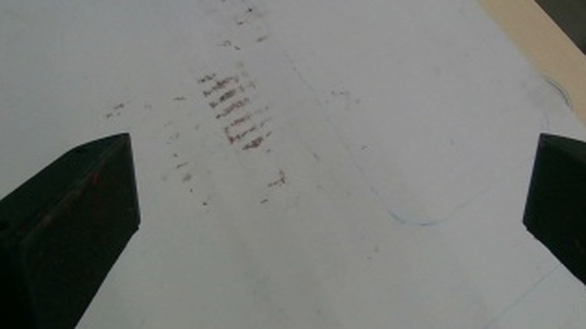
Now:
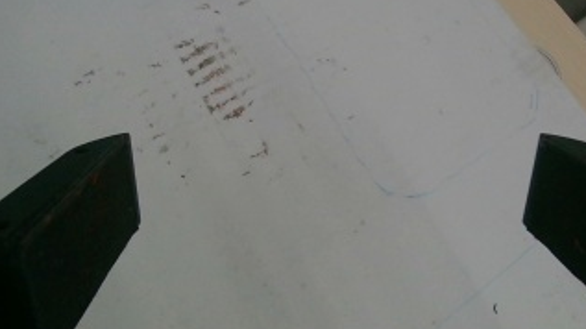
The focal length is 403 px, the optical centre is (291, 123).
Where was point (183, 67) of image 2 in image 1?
[206, 100]
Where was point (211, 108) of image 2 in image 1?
[231, 138]
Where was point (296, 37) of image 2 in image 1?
[312, 71]
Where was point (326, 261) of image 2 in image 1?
[341, 287]
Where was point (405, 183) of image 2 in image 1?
[418, 212]
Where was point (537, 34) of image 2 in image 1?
[546, 65]
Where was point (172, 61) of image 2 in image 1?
[196, 95]
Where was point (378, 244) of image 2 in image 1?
[391, 272]
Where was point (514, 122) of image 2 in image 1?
[525, 152]
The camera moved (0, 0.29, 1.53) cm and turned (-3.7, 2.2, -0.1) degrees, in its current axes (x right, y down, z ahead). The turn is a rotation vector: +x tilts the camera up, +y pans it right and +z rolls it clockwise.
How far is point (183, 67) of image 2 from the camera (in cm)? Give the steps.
Match in image 1: (206, 100)
Lens distortion: small
Corrected for the turn = (206, 100) rotated by (3.7, -2.2, 0.1) degrees = (189, 73)
Disparity in x = 189 - 183 = 6 px, too small to triangulate
Depth ≈ 29.3 cm
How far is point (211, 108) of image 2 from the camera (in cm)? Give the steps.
Match in image 1: (231, 138)
Lens distortion: small
Corrected for the turn = (231, 138) rotated by (3.7, -2.2, 0.1) degrees = (215, 112)
Disparity in x = 215 - 211 = 4 px, too small to triangulate
Depth ≈ 28.6 cm
